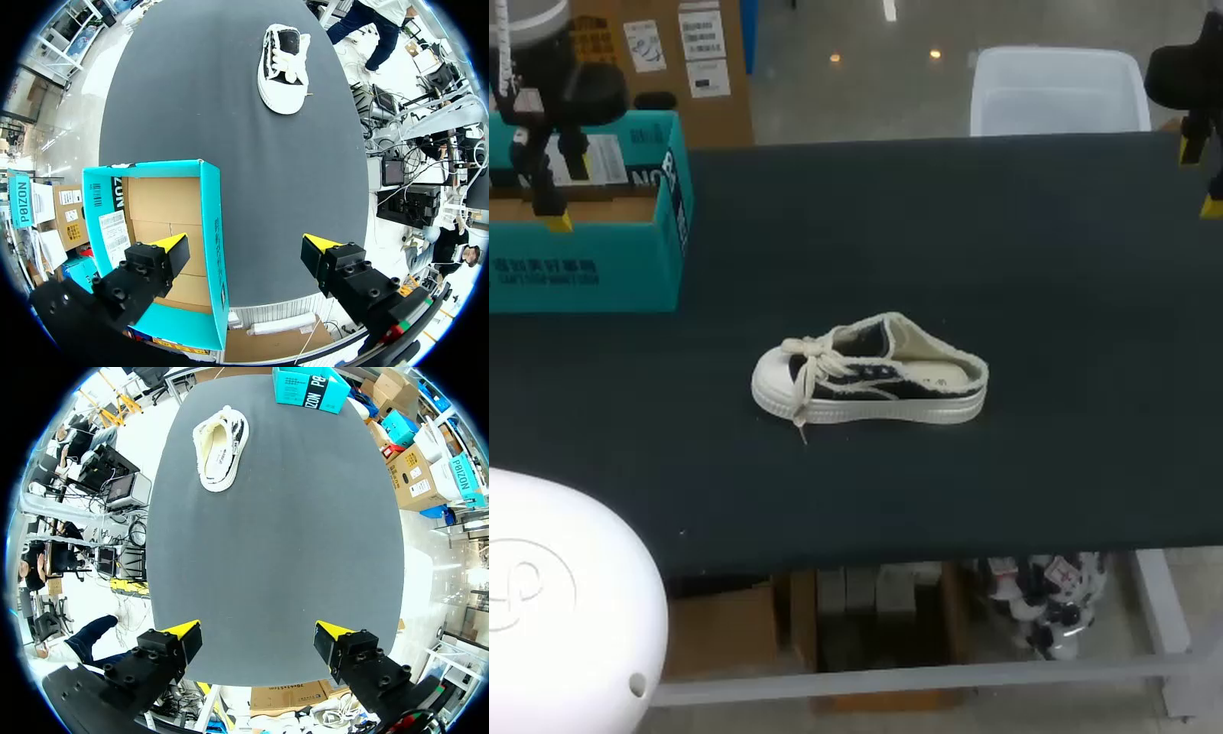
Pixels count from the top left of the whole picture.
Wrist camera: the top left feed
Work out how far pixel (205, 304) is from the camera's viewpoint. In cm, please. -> Approximately 30.9 cm.
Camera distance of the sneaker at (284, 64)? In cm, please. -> Estimated at 23.9 cm.
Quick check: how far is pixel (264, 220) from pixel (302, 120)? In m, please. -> Around 0.225 m.
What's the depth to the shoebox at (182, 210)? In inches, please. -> Approximately 12.0 in.
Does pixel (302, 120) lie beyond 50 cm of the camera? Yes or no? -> no
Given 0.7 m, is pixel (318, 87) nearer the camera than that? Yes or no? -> yes
